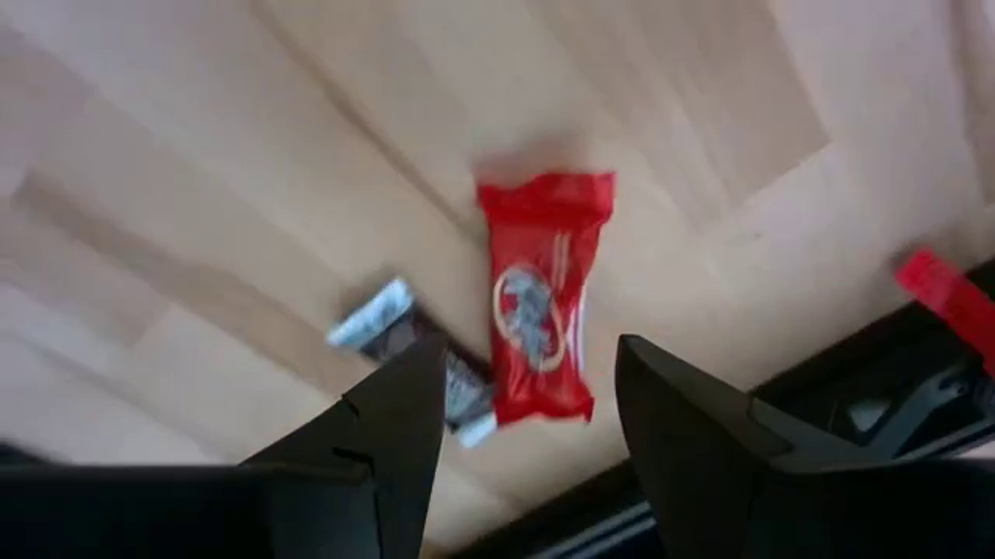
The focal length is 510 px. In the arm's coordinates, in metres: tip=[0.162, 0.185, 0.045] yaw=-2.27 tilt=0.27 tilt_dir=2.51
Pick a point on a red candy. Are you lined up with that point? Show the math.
Red candy: at (548, 216)
Going straight down, the gripper lands at: (531, 258)
Offset right in the picture ≈ 0.004 m
Offset up in the picture ≈ 0.012 m
Picture right, in the arm's axes = (cos(yaw), sin(yaw)) = (cos(-2.27), sin(-2.27)) = (-0.644, -0.765)
Picture up, in the arm's axes = (-sin(yaw), cos(yaw)) = (0.765, -0.644)
Move = offset right × picture right + offset up × picture up = 0.004 × (-0.644, -0.765) + 0.012 × (0.765, -0.644) = (0.007, -0.011) m
Target = tip + move = (0.162, 0.185) + (0.007, -0.011) = (0.169, 0.174) m
Length of the move = √(0.007² + (-0.011)²) = 0.013 m
Lined up (within 0.02 m)? 0.013 < 0.02, so yes
